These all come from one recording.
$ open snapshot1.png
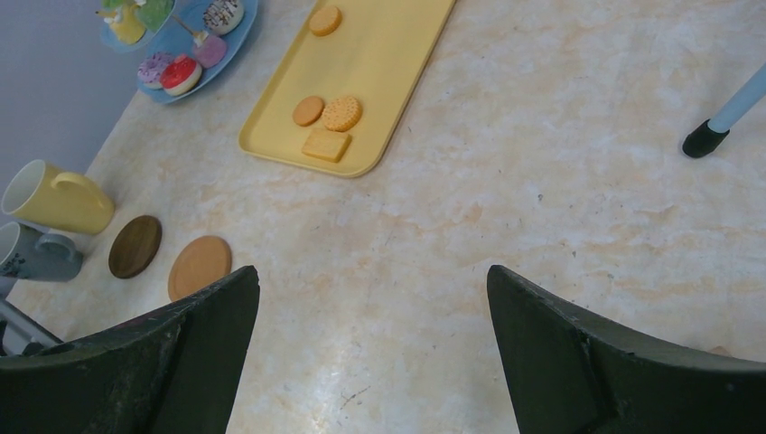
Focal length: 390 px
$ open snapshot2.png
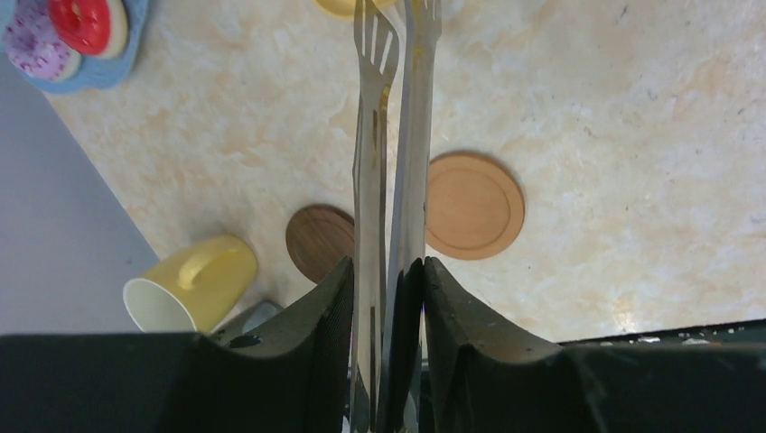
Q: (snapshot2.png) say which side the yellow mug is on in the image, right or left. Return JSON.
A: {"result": "left"}
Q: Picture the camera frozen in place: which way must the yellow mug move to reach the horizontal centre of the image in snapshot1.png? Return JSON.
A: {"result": "right"}
